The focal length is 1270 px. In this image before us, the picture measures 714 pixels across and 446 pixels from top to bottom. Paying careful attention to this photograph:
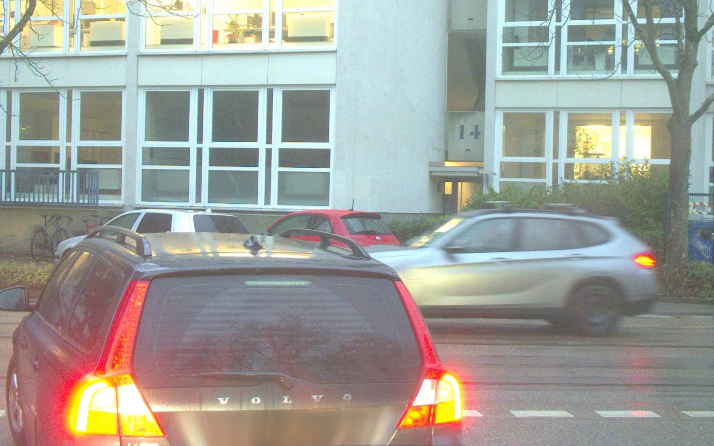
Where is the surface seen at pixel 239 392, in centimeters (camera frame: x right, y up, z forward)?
(-45, -68, 500)

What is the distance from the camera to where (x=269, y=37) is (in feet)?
103

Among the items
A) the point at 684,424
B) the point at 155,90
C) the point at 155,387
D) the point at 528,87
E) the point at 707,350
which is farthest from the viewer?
the point at 528,87

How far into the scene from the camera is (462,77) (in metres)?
39.7

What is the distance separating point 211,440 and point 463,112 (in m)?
32.0

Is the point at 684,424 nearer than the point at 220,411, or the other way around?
the point at 220,411

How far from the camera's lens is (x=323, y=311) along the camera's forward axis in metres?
5.13

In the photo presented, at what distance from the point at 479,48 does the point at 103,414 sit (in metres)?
34.5

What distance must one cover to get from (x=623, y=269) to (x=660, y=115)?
74.6ft

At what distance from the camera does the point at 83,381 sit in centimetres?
488

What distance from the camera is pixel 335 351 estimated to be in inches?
201

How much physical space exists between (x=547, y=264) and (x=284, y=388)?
10600mm

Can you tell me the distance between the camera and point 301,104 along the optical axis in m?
36.8

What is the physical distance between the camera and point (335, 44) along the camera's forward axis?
1177 inches

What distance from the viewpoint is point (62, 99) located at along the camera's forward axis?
3705 centimetres

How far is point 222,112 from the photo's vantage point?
30641mm

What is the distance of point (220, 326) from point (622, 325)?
36.3 ft

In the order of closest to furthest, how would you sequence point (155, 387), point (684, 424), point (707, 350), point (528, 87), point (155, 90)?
point (155, 387) < point (684, 424) < point (707, 350) < point (155, 90) < point (528, 87)

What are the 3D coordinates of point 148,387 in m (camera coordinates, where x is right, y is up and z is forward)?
(-0.79, -0.64, 4.89)

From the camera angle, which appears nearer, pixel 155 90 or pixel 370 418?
pixel 370 418

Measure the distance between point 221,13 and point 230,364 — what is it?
26.3 meters

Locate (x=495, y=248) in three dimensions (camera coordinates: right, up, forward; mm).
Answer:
(1682, -351, 15165)

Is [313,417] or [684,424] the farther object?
[684,424]
